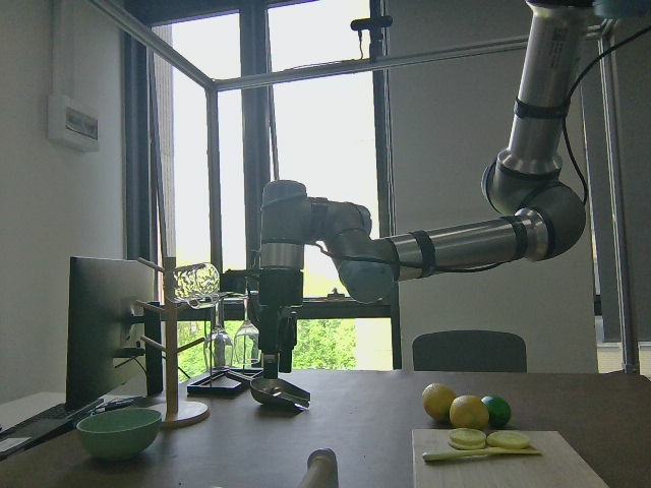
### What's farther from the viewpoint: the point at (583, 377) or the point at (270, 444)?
point at (583, 377)

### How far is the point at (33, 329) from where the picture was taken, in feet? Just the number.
7.7

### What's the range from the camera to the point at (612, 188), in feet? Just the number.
4.1

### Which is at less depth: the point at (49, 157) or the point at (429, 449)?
point at (429, 449)

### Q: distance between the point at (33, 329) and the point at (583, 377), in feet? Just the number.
7.8

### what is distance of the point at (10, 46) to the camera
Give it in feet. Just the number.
7.5

